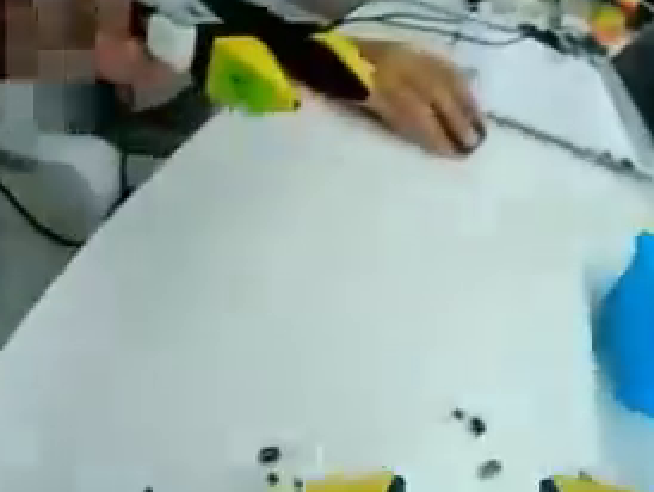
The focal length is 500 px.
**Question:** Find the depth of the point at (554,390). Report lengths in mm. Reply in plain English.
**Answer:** The point at (554,390) has a depth from the camera of 247 mm.

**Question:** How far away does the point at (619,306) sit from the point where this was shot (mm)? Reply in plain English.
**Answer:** The point at (619,306) is at a depth of 288 mm.

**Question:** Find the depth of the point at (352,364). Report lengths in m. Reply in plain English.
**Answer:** Relative to the camera, the point at (352,364) sits at a depth of 0.246 m.

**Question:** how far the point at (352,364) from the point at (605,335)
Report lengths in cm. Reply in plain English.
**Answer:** Taking depth into account, the point at (352,364) and the point at (605,335) are 16.8 cm apart.

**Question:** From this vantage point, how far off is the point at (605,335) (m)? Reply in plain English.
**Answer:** The estimated depth of the point at (605,335) from the camera is 0.284 m.

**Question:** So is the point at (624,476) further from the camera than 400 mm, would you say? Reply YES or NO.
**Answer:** NO

